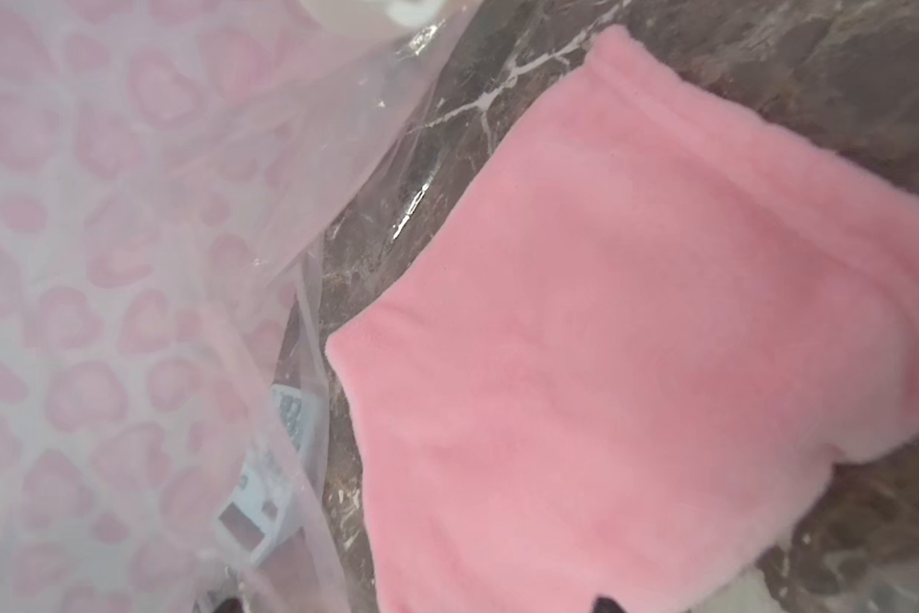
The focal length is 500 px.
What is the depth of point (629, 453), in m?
0.184
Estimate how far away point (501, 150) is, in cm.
26.7
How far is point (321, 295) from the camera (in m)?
0.498
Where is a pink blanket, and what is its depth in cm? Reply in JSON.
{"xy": [683, 318], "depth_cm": 18.4}
